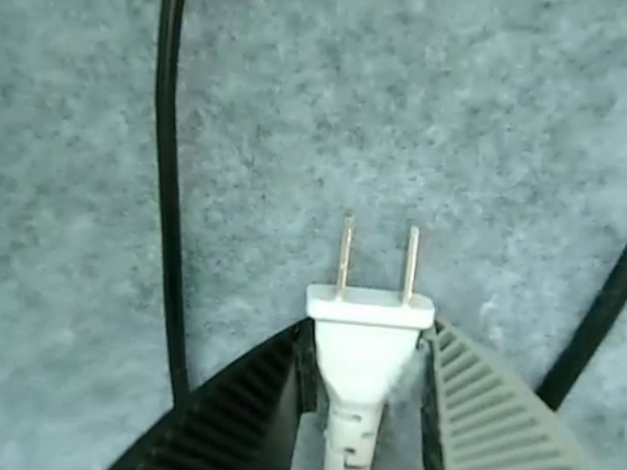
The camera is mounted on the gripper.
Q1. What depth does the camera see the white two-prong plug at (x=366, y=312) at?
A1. 113 millimetres

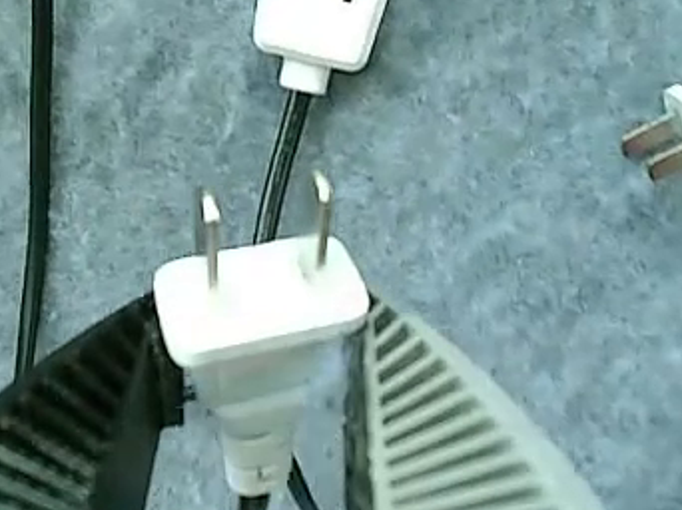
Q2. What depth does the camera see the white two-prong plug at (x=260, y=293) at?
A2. 111 millimetres

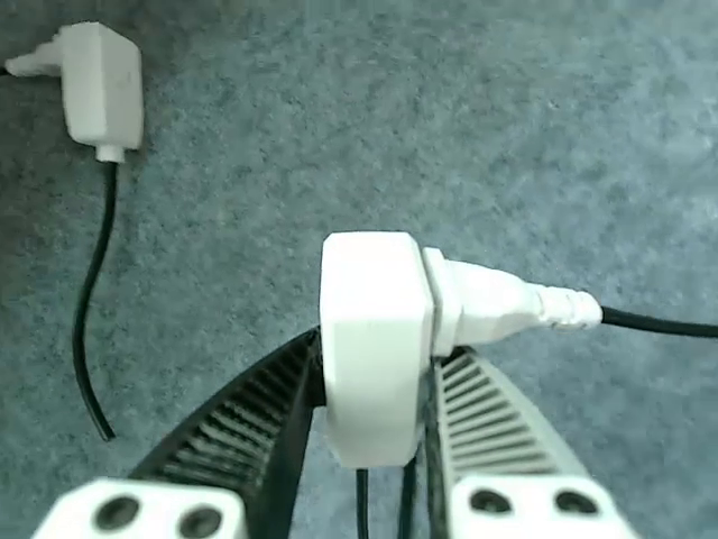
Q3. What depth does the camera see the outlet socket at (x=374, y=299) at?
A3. 107 millimetres

